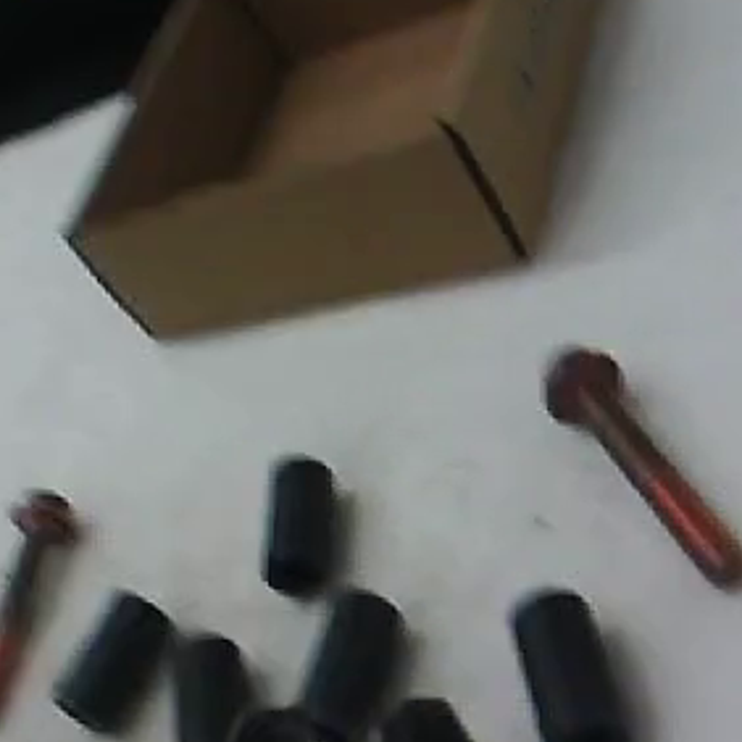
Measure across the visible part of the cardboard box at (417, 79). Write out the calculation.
Physical size ≈ 16.3 cm
Edge pixels: (114, 148), (591, 41)
Apparent size = sqrt((591 - 114)^2 + (148 - 41)^2) = 489 px
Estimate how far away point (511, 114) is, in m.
0.370
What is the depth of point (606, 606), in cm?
28.7
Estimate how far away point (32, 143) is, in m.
0.662
